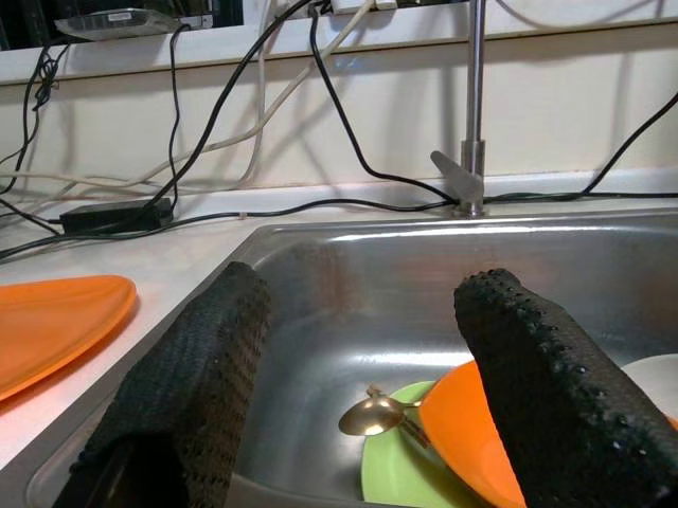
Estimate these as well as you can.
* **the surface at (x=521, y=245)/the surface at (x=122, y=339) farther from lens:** the surface at (x=521, y=245)
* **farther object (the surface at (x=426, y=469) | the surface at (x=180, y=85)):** the surface at (x=180, y=85)
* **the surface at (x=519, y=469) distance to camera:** 2.9 in
